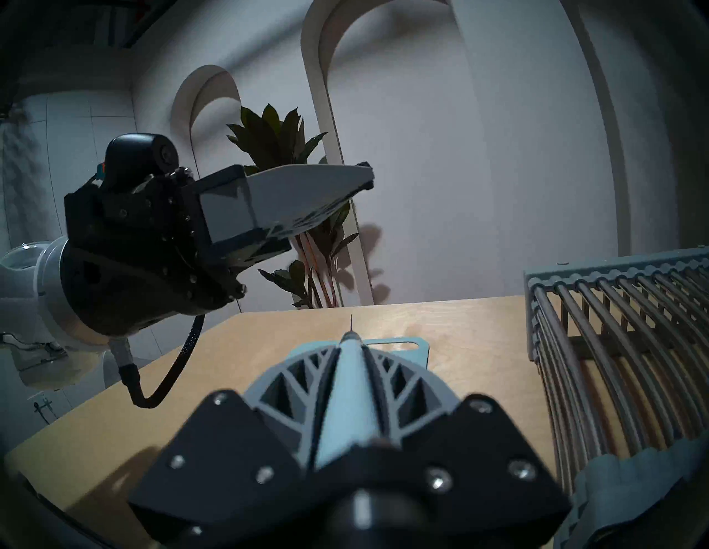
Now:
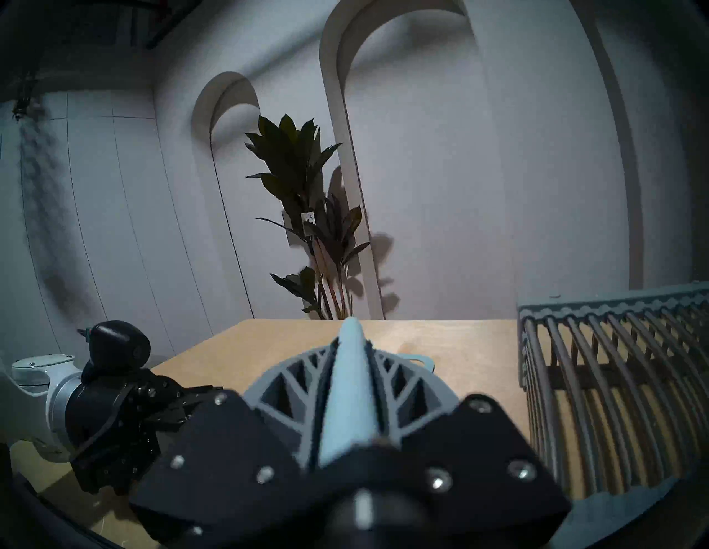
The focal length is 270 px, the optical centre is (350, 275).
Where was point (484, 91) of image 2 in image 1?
[468, 78]
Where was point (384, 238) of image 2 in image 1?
[372, 228]
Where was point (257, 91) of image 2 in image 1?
[238, 83]
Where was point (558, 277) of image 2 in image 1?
[547, 260]
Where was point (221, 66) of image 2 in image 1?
[201, 60]
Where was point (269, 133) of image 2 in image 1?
[252, 124]
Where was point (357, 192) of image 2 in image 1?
hidden
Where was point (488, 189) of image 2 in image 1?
[475, 176]
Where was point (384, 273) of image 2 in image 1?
[373, 264]
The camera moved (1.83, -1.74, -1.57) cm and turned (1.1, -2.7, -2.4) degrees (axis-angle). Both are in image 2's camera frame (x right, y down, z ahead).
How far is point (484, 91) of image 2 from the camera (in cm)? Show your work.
Match in image 1: (468, 78)
Lens distortion: too large to triangulate
Estimated depth ≈ 119.0 cm
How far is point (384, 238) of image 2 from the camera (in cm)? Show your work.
Match in image 1: (372, 228)
Lens distortion: small
Without the rotation = (372, 228) rotated by (-1.1, 2.7, 2.4) degrees = (387, 234)
Shift in y = 234 - 238 = -4 px, too small to triangulate
Estimated depth ≈ 166.3 cm
